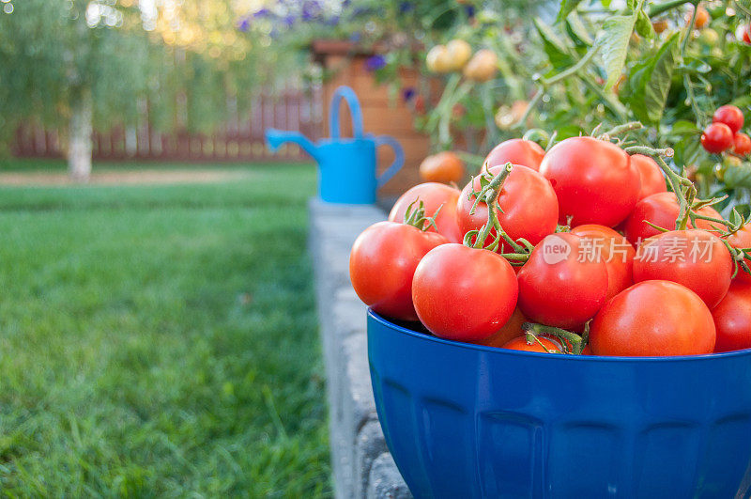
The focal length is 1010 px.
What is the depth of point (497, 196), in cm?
58.0
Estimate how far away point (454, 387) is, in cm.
58.0
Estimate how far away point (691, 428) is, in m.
0.568
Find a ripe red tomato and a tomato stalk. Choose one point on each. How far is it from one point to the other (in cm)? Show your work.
Ripe red tomato: pixel (653, 322), depth ≈ 57.0 cm
Tomato stalk: pixel (494, 221), depth ≈ 58.3 cm
Gap in the image plane ≈ 10.5 cm
Depth gap = 58.3 - 57.0 = 1.3 cm
Distance = √(gap in the image plane² + depth gap²) = √(10.5² + 1.3²) = 10.6 cm
